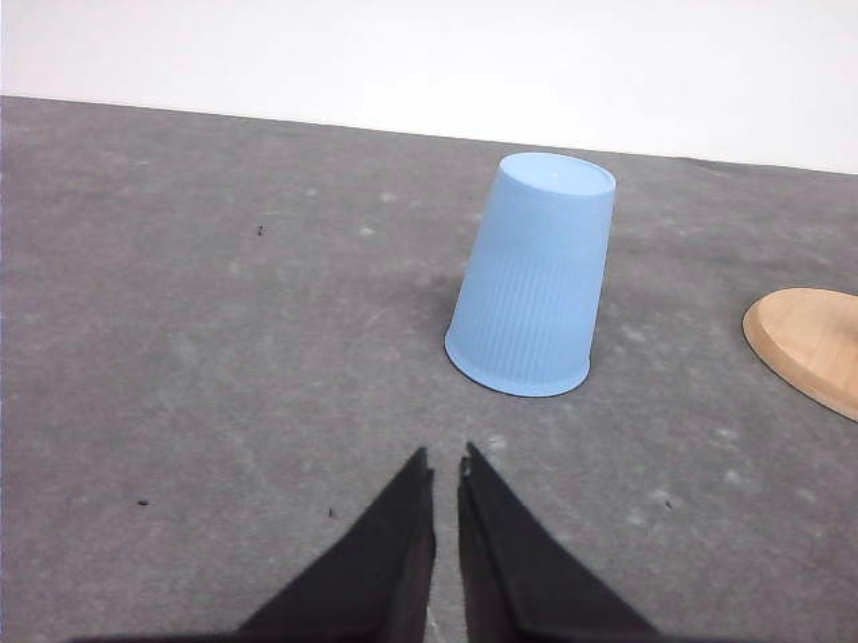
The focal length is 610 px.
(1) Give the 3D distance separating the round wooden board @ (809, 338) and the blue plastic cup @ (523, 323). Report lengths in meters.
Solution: 0.207 m
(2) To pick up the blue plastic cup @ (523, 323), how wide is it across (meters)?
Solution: 0.068 m
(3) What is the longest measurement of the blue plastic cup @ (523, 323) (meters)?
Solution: 0.127 m
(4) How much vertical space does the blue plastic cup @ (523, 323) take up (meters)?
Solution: 0.111 m
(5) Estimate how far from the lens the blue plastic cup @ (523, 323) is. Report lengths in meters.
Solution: 0.308 m
